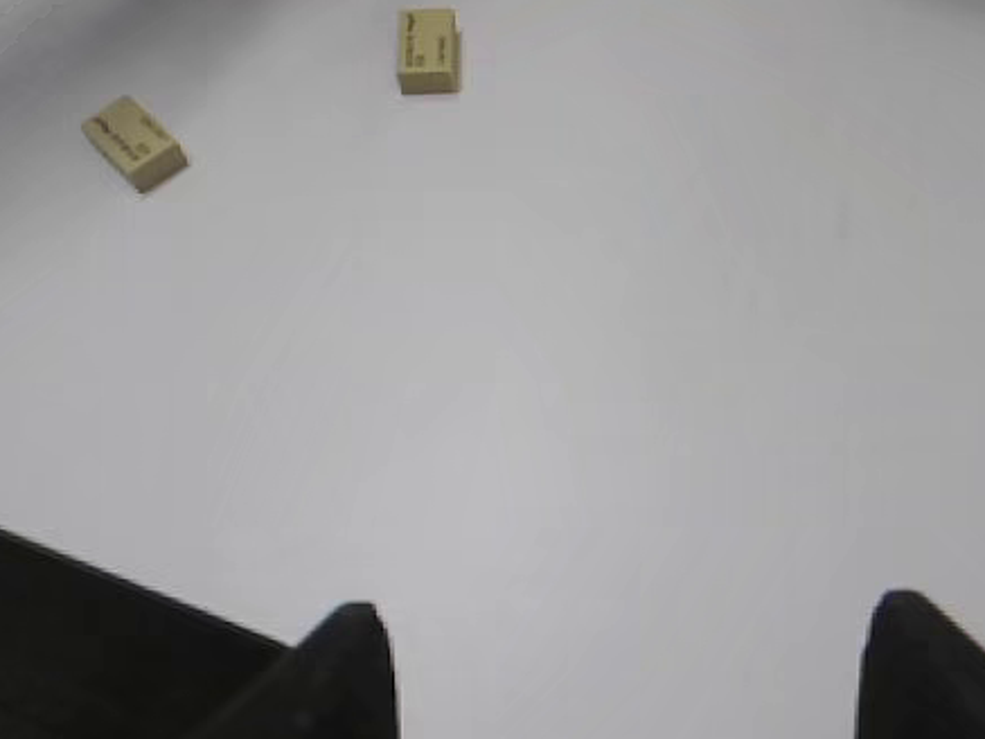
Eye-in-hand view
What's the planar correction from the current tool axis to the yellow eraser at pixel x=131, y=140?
Left by 0.173m and up by 0.009m

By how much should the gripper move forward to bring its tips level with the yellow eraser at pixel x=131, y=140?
Roughly 0.314m

